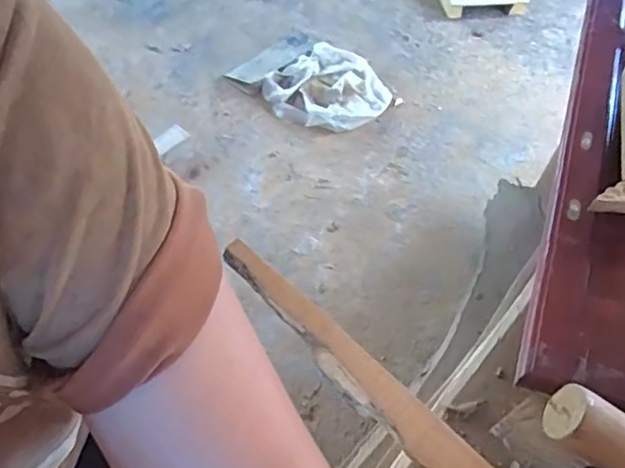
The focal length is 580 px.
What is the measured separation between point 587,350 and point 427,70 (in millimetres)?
1637

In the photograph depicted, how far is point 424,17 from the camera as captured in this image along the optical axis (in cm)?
225.7

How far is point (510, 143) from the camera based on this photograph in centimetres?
181.6

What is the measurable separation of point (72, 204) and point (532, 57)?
2.197 meters

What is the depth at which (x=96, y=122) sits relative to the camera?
0.697 feet

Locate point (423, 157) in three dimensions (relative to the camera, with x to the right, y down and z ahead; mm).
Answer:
(343, -237, 1795)

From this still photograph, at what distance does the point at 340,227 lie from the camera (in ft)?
5.220

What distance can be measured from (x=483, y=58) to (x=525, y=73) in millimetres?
162

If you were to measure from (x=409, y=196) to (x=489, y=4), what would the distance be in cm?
101.7

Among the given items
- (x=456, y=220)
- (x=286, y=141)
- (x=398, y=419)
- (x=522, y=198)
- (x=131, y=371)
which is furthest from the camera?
(x=286, y=141)

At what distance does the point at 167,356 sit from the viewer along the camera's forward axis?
0.222 m

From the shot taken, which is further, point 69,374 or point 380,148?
point 380,148

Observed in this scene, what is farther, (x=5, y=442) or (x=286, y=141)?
(x=286, y=141)

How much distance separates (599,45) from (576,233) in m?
0.317

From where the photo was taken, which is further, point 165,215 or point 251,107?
point 251,107

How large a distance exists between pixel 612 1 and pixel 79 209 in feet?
2.835

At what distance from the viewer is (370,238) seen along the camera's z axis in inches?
64.45

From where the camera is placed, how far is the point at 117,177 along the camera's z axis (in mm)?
216

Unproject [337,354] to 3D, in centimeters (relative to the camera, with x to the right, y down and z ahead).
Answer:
(2.1, 10.3, 49.8)

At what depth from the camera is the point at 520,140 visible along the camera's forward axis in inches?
71.43

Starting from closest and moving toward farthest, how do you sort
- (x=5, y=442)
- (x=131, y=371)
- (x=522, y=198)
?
(x=131, y=371) < (x=5, y=442) < (x=522, y=198)

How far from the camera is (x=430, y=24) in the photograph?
86.77 inches

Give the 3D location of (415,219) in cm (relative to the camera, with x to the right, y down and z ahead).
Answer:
(29.4, -4.2, 164.9)
